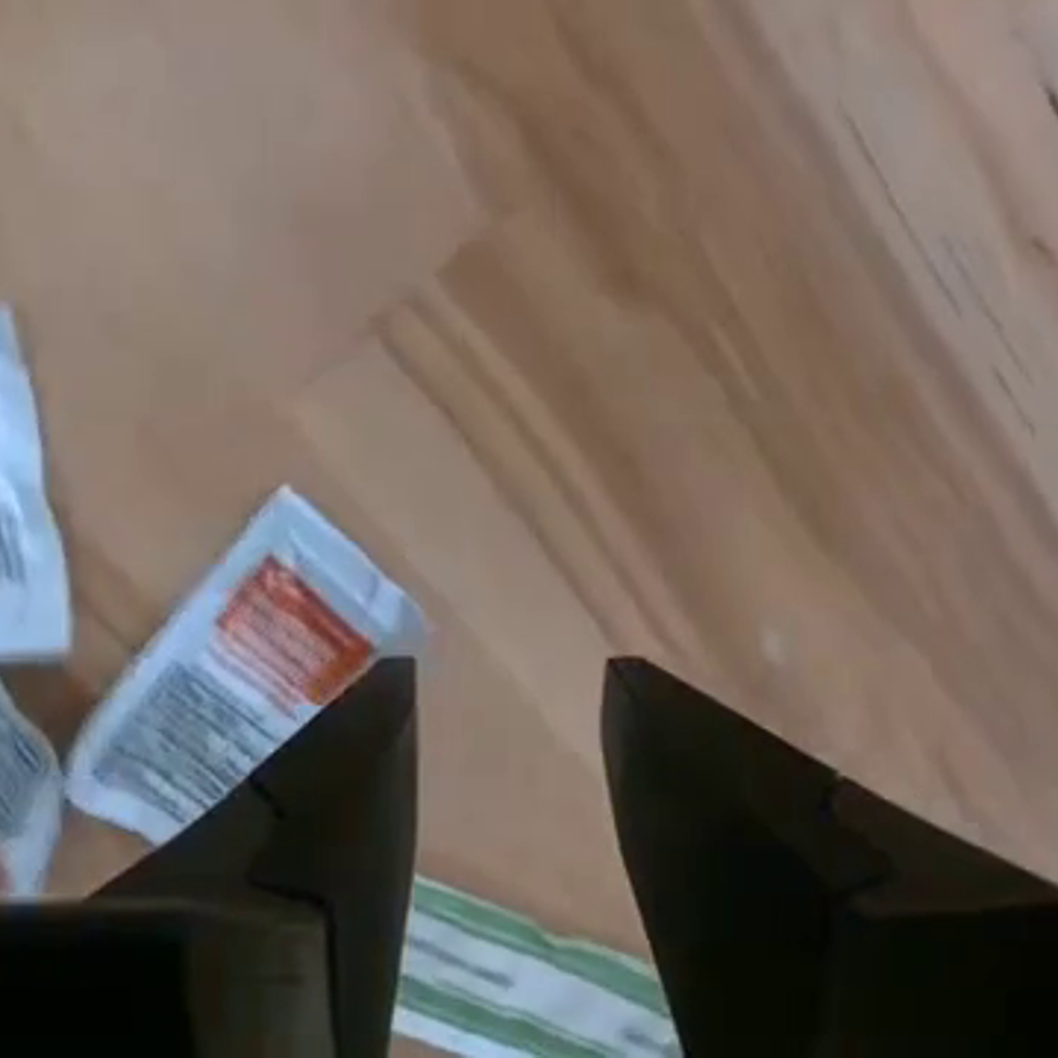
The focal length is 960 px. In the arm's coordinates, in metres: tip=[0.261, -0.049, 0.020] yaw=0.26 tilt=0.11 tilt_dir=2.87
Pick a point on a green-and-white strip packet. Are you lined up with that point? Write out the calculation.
Green-and-white strip packet: pixel (515, 988)
Where the gripper would land: (525, 591)
Error right in the picture ≈ 0.001 m
Error up in the picture ≈ -0.074 m
Picture right, in the arm's axes = (cos(yaw), sin(yaw)) = (cos(0.26), sin(0.26)) = (0.966, 0.257)
Picture up, in the arm's axes = (-sin(yaw), cos(yaw)) = (-0.257, 0.966)
Move = error right * picture right + error up * picture up = 0.001 * (0.966, 0.257) + (-0.074) * (-0.257, 0.966) = (0.020, -0.071) m
Goal = tip + move = (0.261, -0.049) + (0.020, -0.071) = (0.281, -0.120) m
Length of the move = sqrt(0.020^2 + (-0.071)^2) = 0.074 m
Lined up (within 0.02 m)? 0.074 >= 0.02, so no
